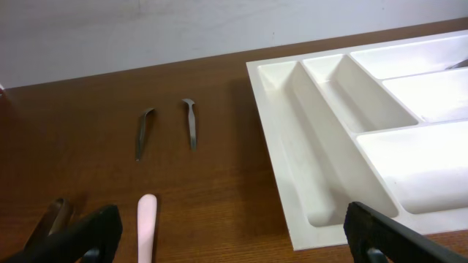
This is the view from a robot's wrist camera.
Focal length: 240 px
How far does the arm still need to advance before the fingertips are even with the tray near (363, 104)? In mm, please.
269 mm
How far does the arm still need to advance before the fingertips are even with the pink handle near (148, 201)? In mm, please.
140 mm
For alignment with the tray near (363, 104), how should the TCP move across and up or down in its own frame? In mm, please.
Right: 194 mm, down: 48 mm
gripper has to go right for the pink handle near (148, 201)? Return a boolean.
False
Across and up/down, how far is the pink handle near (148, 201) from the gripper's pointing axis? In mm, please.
Left: 100 mm, down: 122 mm
